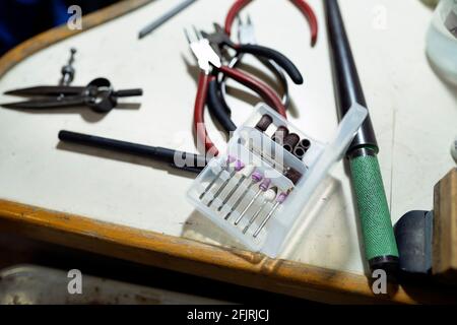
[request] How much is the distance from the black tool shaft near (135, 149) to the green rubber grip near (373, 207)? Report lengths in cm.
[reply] 20.0
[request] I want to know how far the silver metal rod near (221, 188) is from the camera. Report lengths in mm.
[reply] 524
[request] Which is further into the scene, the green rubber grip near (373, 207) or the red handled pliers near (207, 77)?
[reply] red handled pliers
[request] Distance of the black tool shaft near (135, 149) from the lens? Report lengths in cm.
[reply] 56.1
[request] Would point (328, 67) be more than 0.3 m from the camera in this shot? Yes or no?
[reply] Yes.
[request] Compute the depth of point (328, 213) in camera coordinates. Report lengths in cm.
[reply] 53.4
